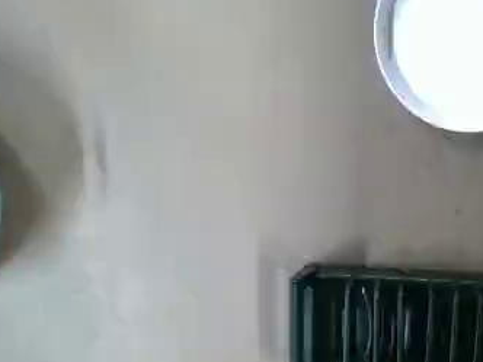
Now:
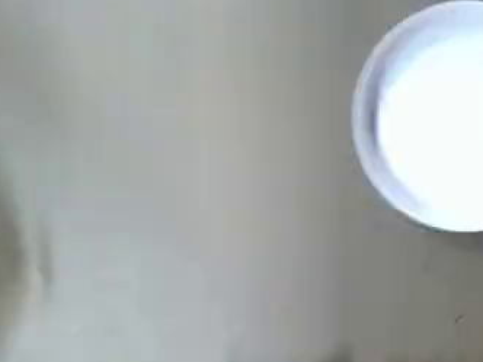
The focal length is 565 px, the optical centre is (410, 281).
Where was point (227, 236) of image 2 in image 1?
[260, 136]
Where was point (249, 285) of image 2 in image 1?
[279, 180]
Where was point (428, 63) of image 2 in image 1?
out of view
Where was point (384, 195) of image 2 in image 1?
[398, 97]
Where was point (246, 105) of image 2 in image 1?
[277, 18]
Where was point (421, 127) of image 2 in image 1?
[430, 40]
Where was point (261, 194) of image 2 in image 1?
[289, 98]
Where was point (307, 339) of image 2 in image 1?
[329, 227]
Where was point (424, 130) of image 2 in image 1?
[432, 43]
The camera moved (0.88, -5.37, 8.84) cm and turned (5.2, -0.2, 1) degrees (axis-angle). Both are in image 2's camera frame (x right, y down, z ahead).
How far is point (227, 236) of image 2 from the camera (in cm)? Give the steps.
In image 1: (260, 136)
Lens distortion: small
Without the rotation = (260, 136) rotated by (-5.2, 0.2, -1) degrees = (263, 192)
Parallax in y = 192 - 236 = -44 px
Pixels from centre = 192 - 281 = -89 px
Depth = (focal length * move down - pixels from centre * move ahead) / parallax = (565 * (-5.37) - (-89) * 8.84) / (-44) = (-3034.05 - (-786.76)) / (-44) = -2247.29 / (-44) = 51.1 cm
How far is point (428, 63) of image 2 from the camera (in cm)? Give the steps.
In image 1: out of view, so can't triangulate
Depth ≈ 47.9 cm
